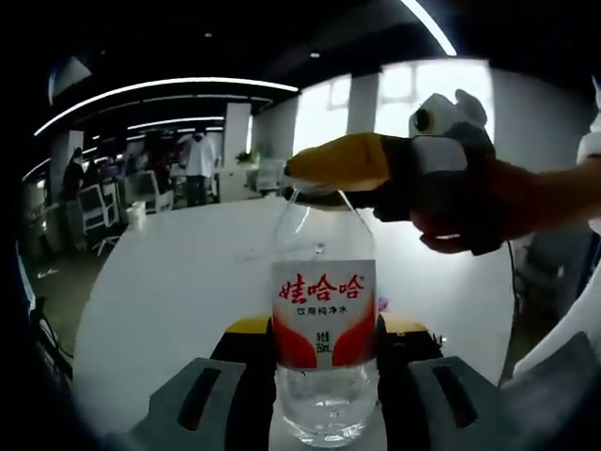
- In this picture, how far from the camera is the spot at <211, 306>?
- about 304 mm
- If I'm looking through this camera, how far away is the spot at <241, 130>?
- about 4611 mm
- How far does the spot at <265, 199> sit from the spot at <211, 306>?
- about 835 mm
